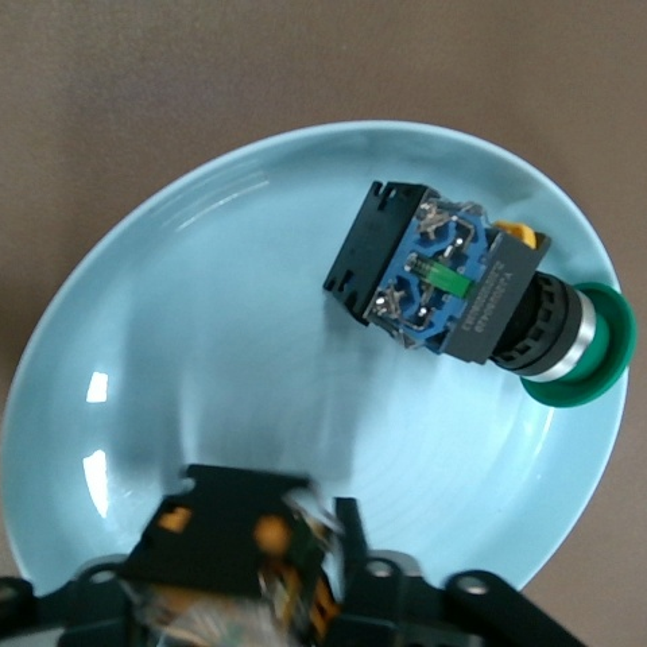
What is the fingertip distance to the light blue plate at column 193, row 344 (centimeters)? ~6.5 centimetres.
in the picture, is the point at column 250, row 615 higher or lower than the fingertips Lower.
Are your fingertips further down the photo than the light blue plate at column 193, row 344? Yes.
